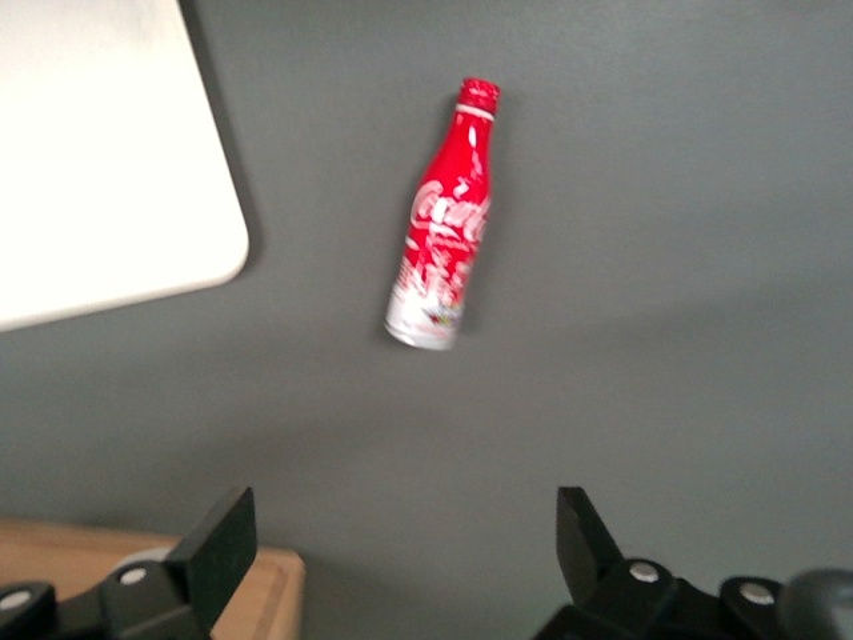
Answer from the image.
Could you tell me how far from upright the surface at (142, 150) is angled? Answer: Roughly 89°
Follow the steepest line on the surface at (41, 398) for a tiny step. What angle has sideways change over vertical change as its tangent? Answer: Roughly 90°
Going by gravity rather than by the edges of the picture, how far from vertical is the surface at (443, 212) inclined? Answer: Roughly 80°
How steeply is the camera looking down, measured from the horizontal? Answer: Roughly 74°
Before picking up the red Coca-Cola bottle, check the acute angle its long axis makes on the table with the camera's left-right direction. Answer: Roughly 76°
